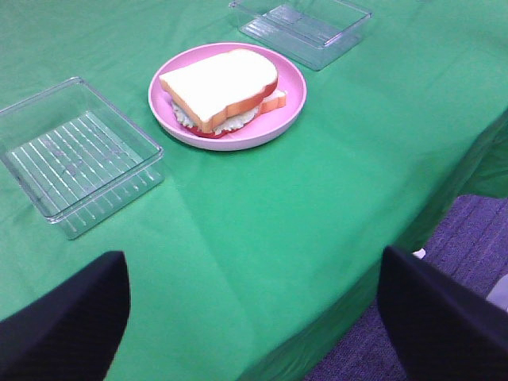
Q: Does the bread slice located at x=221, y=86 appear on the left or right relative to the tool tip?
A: The answer is left.
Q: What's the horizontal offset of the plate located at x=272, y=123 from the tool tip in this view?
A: Roughly 33 mm right for the plate located at x=272, y=123.
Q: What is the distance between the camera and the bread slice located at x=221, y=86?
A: 495 mm or so.
